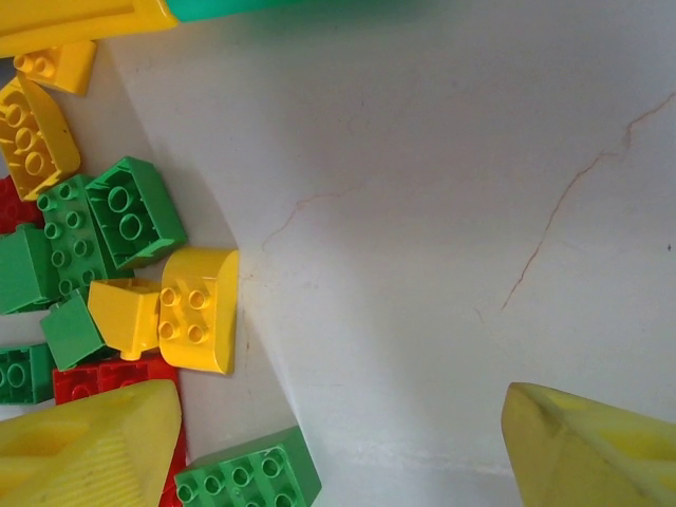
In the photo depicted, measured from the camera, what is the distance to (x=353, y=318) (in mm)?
193

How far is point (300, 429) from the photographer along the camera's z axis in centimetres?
20.1

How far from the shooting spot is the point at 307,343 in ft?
0.655

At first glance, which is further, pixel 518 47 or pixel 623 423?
pixel 518 47

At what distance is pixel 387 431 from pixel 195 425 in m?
0.102

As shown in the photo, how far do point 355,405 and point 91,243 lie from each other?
157 mm

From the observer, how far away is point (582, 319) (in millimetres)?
166

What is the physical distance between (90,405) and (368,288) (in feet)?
0.426

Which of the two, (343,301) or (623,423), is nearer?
(623,423)

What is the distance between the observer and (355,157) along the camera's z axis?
0.636 feet

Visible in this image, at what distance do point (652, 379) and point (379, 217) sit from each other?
0.125 meters

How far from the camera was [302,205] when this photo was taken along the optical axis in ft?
0.660

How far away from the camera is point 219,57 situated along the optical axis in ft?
0.708

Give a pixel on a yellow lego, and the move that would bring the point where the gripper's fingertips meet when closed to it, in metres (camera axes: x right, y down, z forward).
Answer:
(202, 313), offset (-0.064, -0.006, 0.101)

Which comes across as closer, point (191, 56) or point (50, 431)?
point (50, 431)

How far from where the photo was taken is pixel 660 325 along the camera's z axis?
15.8 centimetres

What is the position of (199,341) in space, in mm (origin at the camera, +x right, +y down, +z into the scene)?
(-63, 41, 191)

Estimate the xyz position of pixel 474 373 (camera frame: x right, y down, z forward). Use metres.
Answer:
(0.060, 0.051, 0.178)
